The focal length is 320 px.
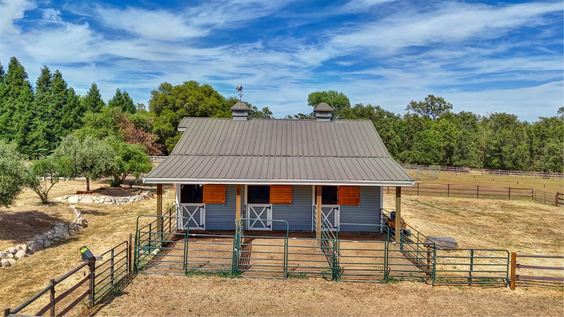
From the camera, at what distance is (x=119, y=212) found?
18.0 m

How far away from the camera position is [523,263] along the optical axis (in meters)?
11.0

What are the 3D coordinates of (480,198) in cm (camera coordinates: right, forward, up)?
(1574, 2514, -318)

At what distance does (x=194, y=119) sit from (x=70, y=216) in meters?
7.40

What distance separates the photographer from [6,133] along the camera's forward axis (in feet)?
140

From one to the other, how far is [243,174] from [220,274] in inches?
146

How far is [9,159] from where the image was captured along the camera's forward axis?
11852 millimetres

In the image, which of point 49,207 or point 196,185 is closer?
point 196,185

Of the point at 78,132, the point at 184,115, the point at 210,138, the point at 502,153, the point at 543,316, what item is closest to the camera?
the point at 543,316

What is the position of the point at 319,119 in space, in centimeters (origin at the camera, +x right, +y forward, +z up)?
(196, 1675, 208)

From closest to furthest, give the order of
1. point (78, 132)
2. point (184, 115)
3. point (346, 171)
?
1. point (346, 171)
2. point (78, 132)
3. point (184, 115)

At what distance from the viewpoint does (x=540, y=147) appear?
50531 millimetres

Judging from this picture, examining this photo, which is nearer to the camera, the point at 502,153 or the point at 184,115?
the point at 184,115

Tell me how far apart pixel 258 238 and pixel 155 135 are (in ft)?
101

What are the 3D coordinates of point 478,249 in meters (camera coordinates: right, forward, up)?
(5.07, 8.20, -2.35)

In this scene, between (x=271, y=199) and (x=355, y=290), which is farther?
(x=271, y=199)

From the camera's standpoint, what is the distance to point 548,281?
30.2 feet

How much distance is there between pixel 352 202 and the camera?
505 inches

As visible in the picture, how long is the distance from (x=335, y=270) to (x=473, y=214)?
14.5 meters

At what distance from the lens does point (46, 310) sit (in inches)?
225

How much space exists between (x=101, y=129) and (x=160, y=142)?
7306 mm

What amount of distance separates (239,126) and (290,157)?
3.74 meters

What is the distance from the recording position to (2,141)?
12.4 metres
